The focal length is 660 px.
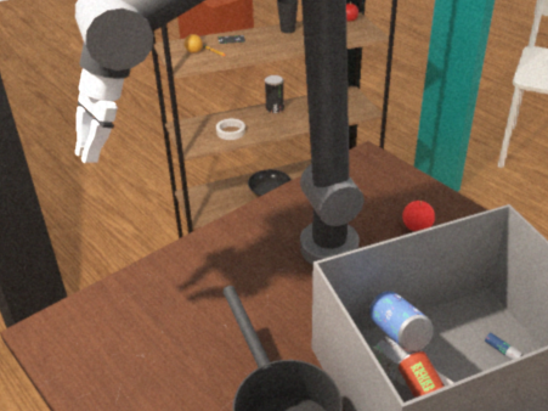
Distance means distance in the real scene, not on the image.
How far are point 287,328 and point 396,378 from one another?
0.231 meters

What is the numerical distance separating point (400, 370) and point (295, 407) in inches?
7.45

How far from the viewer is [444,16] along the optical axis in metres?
2.541

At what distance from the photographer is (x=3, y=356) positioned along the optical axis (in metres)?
2.328

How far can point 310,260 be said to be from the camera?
1.404 metres

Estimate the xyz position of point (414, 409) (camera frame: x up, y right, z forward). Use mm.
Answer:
(-277, 193, 898)

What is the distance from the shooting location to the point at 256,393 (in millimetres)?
1122

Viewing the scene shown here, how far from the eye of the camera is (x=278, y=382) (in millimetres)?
1132

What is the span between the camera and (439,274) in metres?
1.243

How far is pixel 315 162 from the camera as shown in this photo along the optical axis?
1.271 m

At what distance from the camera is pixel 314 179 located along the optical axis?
130.7 centimetres

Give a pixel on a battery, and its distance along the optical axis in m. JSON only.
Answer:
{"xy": [502, 347], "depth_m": 1.197}

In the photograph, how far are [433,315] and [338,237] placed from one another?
0.822 feet

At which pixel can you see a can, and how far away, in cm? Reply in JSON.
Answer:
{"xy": [401, 321], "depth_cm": 108.5}

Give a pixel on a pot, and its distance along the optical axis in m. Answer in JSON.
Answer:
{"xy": [283, 409], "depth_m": 1.137}

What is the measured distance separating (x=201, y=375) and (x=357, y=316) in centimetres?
30.1

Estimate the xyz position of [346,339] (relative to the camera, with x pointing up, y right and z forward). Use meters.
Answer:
(-0.210, 0.115, 1.033)
